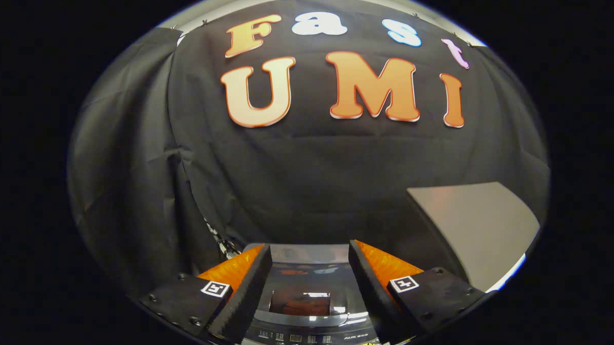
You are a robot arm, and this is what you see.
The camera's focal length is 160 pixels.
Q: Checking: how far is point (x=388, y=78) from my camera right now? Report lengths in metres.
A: 0.483 m
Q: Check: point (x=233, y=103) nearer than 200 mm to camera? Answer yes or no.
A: no
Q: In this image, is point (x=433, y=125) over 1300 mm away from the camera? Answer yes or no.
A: no
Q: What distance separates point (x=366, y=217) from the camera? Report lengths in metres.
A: 0.764 m
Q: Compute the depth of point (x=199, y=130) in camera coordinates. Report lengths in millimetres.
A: 658 mm
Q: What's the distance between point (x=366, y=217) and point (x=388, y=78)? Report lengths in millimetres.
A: 745 mm
